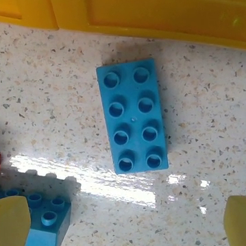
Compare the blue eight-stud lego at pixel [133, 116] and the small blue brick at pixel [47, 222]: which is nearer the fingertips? The blue eight-stud lego.
